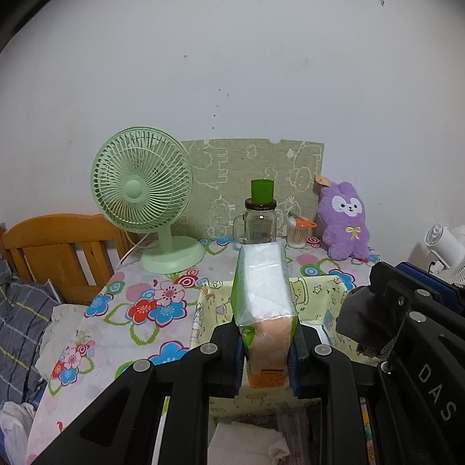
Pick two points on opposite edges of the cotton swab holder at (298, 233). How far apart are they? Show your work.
Actual size ≈ 8.8 cm
Edges: (291, 247), (303, 217)
Size in the image = √((303 − 291)² + (247 − 217)²) = 32 px
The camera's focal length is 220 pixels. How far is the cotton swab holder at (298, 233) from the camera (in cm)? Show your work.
Distance = focal length × actual size / size in the image = 220 × 8.8 / 32 = 60.5 cm
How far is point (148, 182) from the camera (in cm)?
33.3
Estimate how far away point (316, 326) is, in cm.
32.5
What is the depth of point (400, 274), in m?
0.103
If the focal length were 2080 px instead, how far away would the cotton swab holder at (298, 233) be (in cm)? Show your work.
Distance = focal length × actual size / size in the image = 2080 × 8.8 / 32 = 572.0 cm
